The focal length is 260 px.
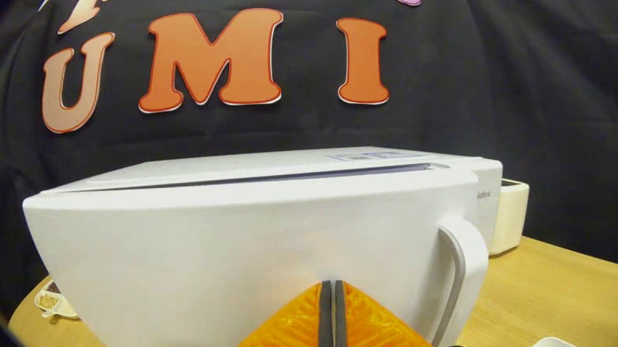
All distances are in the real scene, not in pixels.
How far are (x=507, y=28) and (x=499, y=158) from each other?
636 millimetres

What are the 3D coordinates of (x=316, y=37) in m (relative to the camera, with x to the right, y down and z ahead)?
(0.014, -0.419, 0.607)

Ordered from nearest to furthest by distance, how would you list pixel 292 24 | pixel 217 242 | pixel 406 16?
1. pixel 217 242
2. pixel 292 24
3. pixel 406 16

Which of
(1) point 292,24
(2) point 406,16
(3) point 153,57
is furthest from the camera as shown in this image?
(2) point 406,16

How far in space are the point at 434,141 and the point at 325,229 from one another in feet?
2.404

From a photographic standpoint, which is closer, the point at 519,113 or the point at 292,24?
the point at 292,24

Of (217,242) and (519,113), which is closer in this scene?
(217,242)

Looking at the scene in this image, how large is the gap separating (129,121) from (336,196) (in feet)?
2.147

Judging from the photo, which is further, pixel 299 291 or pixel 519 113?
pixel 519 113

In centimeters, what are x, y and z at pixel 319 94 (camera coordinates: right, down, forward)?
(2.4, -23.2, 63.4)

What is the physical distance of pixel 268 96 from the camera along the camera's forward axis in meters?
0.604

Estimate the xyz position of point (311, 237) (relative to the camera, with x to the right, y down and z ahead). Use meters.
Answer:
(0.001, 0.037, 0.126)

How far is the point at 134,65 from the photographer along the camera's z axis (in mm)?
506

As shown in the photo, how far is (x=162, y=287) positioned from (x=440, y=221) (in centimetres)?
17.0

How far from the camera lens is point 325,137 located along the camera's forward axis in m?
0.655

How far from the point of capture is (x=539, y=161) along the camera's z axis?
2.080ft

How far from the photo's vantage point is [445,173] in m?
0.141

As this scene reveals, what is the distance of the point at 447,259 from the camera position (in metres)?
0.138

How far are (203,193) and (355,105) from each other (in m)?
0.610

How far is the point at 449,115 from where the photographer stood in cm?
73.4

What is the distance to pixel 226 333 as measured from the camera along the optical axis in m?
0.127

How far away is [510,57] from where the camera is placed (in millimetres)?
670

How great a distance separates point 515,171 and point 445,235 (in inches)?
36.02
